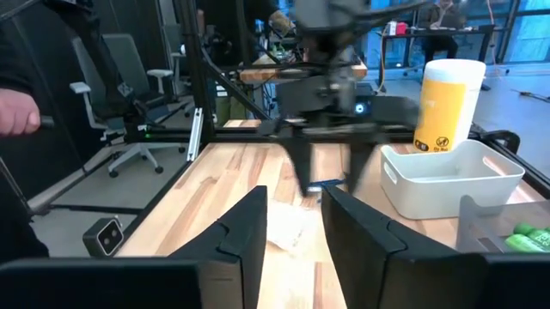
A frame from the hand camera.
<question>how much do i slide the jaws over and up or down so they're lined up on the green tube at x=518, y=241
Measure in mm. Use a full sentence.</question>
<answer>Lining up the fingers on the green tube at x=518, y=241 means moving them 322 millimeters to the right and 190 millimeters down.</answer>
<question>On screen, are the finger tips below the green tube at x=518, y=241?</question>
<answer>No.</answer>
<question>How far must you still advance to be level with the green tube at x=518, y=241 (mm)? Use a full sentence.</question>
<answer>Looking down the gripper's axis, the fingertips are behind the green tube at x=518, y=241 by 216 millimeters.</answer>
